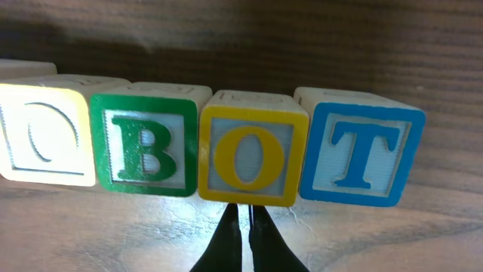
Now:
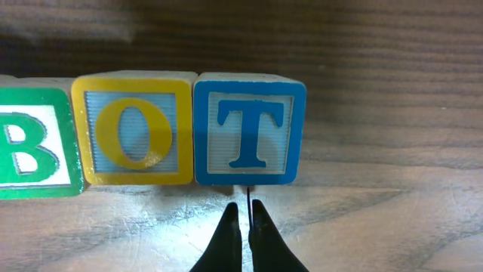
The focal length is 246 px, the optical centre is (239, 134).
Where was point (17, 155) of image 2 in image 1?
[145, 156]
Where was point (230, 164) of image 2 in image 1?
[335, 182]
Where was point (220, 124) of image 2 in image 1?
[333, 144]
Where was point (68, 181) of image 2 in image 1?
[183, 184]
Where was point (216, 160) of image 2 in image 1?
[323, 178]
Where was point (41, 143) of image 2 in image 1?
[166, 148]
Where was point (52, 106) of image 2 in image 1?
[182, 117]
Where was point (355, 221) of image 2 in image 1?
[432, 248]
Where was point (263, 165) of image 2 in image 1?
[368, 187]
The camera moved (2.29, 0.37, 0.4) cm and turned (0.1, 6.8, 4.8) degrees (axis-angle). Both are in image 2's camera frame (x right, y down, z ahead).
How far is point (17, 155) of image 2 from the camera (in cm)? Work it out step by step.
Match in image 1: (145, 156)
Lens distortion: small
With the camera's turn undone = (145, 156) rotated by (-0.1, -6.8, -4.8) degrees = (112, 167)
Disparity in x = 112 - 17 = 95 px
Pixels from centre = 112 - 239 = -127 px
Depth = (focal length * move right - pixels from centre * move ahead) / disparity = (246 * 2.29 - (-127) * 0.4) / 95 = (563.34 - (-50.8)) / 95 = 614.14 / 95 = 6.5 cm
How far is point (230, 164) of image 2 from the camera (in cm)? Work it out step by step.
Match in image 1: (335, 182)
Lens distortion: small
With the camera's turn undone = (335, 182) rotated by (-0.1, -6.8, -4.8) degrees = (306, 174)
Disparity in x = 306 - 230 = 76 px
Pixels from centre = 306 - 239 = 67 px
Depth = (focal length * move right - pixels from centre * move ahead) / disparity = (246 * 2.29 - 67 * 0.4) / 76 = (563.34 - 26.8) / 76 = 536.54 / 76 = 7.1 cm
